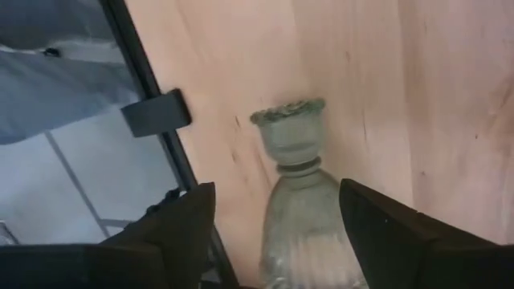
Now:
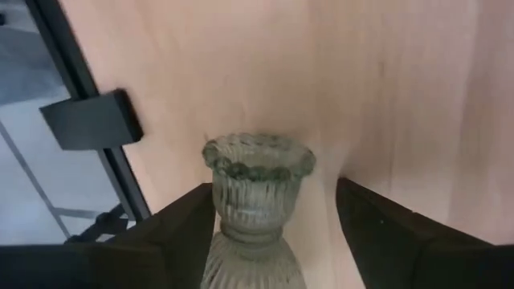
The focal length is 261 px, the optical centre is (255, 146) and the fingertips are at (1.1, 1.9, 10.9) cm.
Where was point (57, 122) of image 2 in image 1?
[132, 117]
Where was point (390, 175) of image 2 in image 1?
[365, 130]
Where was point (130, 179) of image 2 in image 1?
[182, 156]
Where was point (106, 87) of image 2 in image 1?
[166, 88]
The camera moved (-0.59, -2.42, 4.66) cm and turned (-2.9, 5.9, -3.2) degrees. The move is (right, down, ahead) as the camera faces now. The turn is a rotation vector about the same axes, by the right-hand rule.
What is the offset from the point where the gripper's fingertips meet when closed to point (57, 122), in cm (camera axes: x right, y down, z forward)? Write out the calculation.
In image 1: (132, 117)
Lens distortion: small
Corrected for the turn = (132, 117) rotated by (2.9, -5.9, 3.2) degrees = (99, 93)
Disparity in x = 99 - 57 = 42 px
Pixels from centre = 99 - 255 = -156 px
Depth = (focal length × move right - pixels from centre × move ahead) / disparity = (261 × (-0.59) - (-156) × 4.66) / 42 = (-153.99 - (-726.96)) / 42 = 572.97 / 42 = 13.6 cm
Right of the camera ≈ -10.5 cm
Down from the camera ≈ -1.3 cm
From the fingertips = (right, down, depth) - fingertips = (-10.5, -1.3, 13.6) - (1.1, 1.9, 10.9) = (-11.6, -3.2, 2.7) cm
Between the fingers? no
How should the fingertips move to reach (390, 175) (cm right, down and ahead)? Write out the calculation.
In image 1: (365, 130)
Lens distortion: small
Corrected for the turn = (365, 130) rotated by (2.9, -5.9, 3.2) degrees = (336, 123)
Disparity in x = 336 - 390 = -54 px
Pixels from centre = 336 - 255 = 81 px
Depth = (focal length × move right - pixels from centre × move ahead) / disparity = (261 × (-0.59) - 81 × 4.66) / (-54) = (-153.99 - 377.46) / (-54) = -531.45 / (-54) = 9.8 cm
Right of the camera = (x - centre x) × depth / focal length = (390 - 255) × 9.8 / 261 = 5.1 cm
Down from the camera = (y - centre y) × depth / focal length = (175 - 146) × 9.8 / 261 = 1.1 cm
From the fingertips = (right, down, depth) - fingertips = (5.1, 1.1, 9.8) - (1.1, 1.9, 10.9) = (4.0, -0.8, -1.1) cm
Between the fingers? maybe
